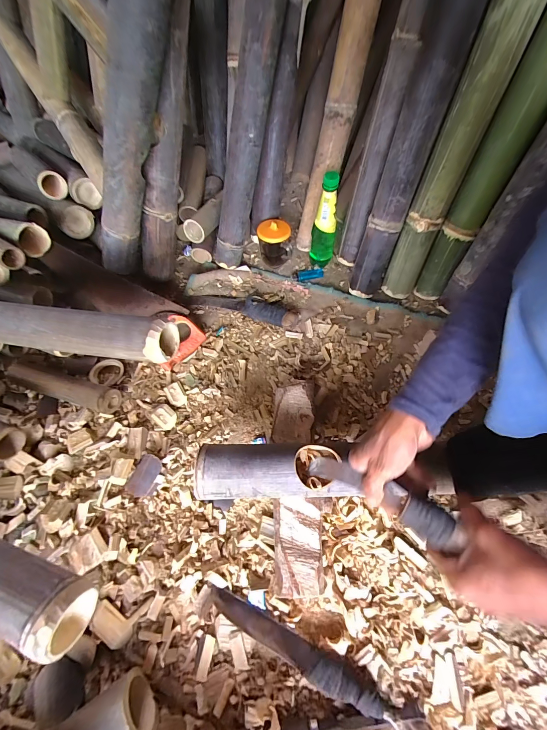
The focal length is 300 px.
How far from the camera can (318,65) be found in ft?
2.73

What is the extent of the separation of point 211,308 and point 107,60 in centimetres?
42.4

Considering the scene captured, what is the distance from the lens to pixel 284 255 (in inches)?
28.73

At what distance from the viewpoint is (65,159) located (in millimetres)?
765

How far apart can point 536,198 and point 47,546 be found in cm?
96.9

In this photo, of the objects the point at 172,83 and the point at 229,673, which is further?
the point at 172,83

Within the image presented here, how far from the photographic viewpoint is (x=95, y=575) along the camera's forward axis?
0.47 metres

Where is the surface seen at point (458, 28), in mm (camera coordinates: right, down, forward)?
(259, -469, 419)

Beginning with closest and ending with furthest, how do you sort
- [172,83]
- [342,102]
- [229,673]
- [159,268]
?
[229,673] → [172,83] → [342,102] → [159,268]

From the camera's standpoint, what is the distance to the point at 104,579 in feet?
1.54

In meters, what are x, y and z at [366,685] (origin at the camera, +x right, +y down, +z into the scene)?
(0.123, 0.424, 0.397)

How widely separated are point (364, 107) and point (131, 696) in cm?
116.9

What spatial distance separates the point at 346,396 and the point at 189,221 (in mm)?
524

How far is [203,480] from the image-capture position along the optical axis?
42.6 cm

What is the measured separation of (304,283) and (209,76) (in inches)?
20.69

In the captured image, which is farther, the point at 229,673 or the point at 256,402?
the point at 256,402

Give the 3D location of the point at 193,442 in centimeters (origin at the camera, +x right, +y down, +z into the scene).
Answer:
(-15.2, 14.6, 57.0)

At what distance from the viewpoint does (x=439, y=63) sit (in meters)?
0.44

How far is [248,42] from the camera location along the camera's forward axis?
503 mm

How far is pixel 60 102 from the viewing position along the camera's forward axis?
62.6 centimetres

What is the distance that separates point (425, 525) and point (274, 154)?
0.73 m

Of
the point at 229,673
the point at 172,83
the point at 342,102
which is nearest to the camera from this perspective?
the point at 229,673

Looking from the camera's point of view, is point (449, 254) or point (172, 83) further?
point (449, 254)
